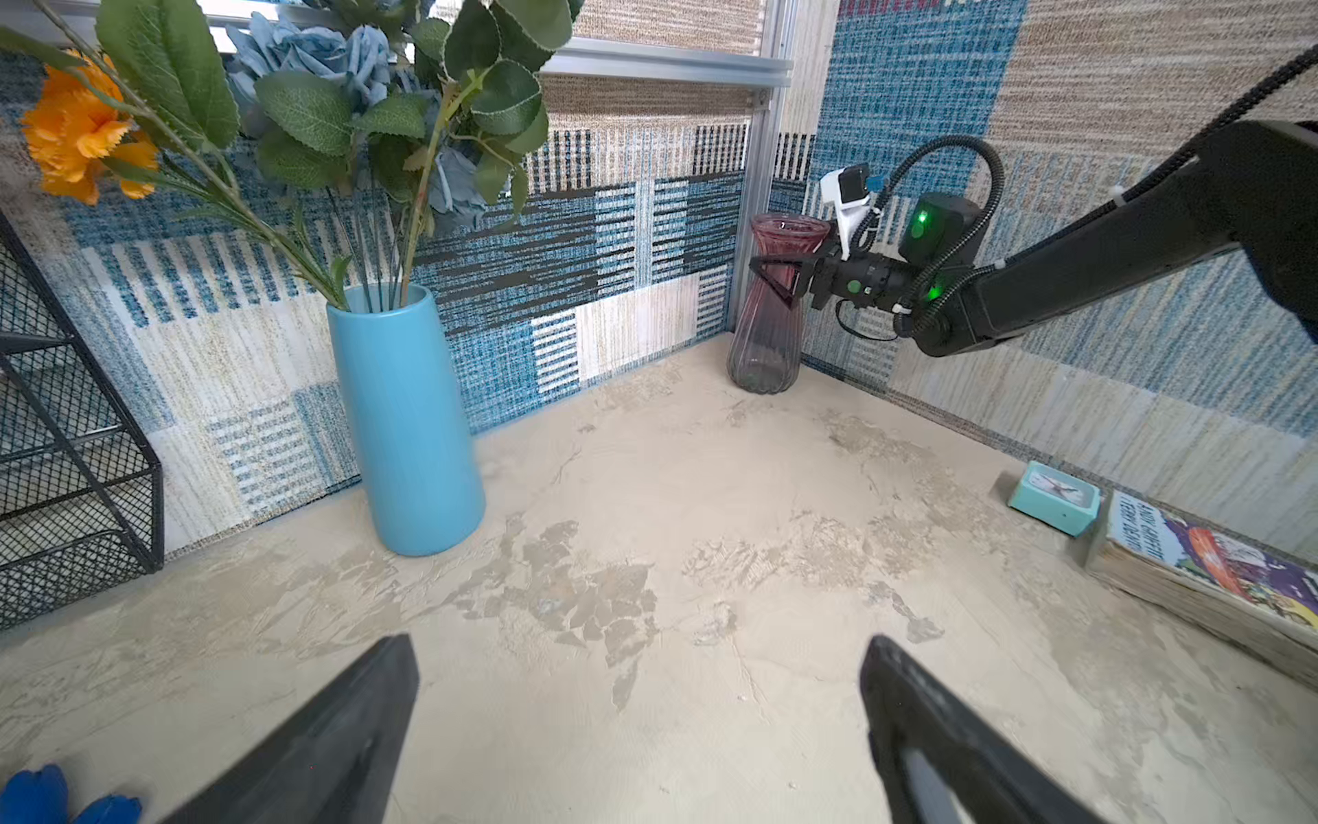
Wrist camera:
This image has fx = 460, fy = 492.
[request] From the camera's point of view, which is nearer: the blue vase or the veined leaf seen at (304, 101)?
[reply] the veined leaf
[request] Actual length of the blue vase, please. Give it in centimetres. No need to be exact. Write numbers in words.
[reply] twenty-one centimetres
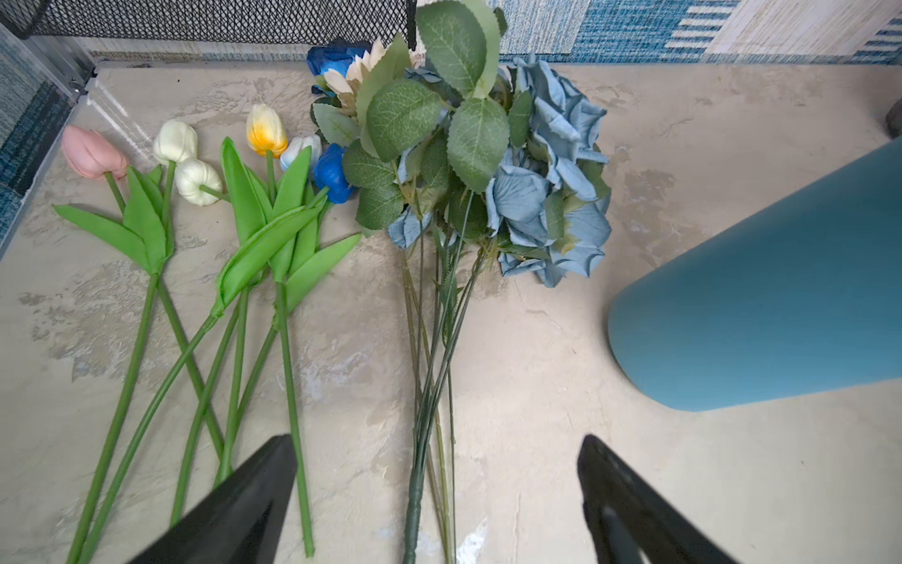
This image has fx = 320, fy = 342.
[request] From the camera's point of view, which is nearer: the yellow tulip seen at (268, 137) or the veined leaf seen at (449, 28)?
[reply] the veined leaf
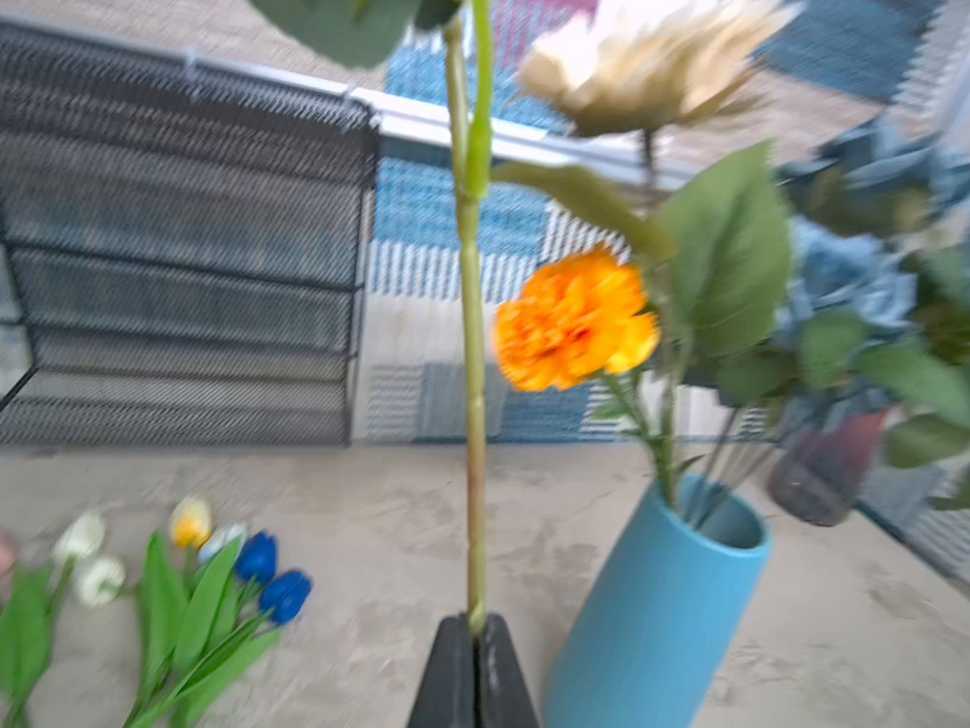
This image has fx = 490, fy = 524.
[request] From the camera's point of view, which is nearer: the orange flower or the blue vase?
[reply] the orange flower
